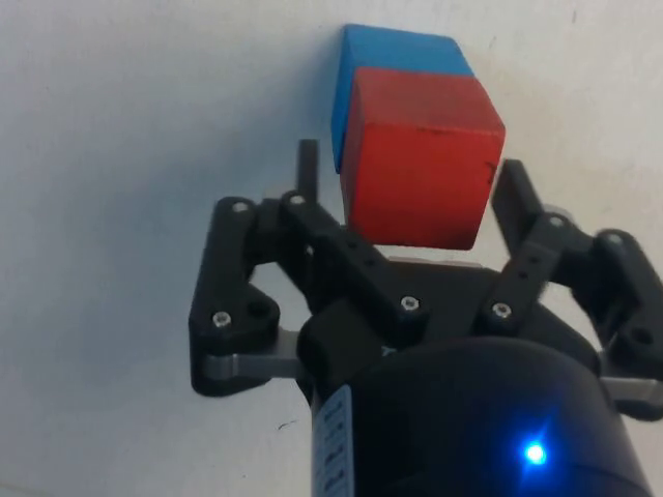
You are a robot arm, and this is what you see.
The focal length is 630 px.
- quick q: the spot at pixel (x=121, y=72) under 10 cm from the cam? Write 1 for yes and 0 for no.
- 0
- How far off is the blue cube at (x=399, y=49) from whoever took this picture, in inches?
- About 10.4 in.
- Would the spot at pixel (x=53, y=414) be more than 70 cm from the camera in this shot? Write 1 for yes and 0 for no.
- 0
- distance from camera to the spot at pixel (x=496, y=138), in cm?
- About 19.0 cm.
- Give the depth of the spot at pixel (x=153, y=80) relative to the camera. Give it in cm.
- About 29.6 cm.
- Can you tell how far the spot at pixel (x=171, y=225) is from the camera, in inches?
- About 13.6 in.
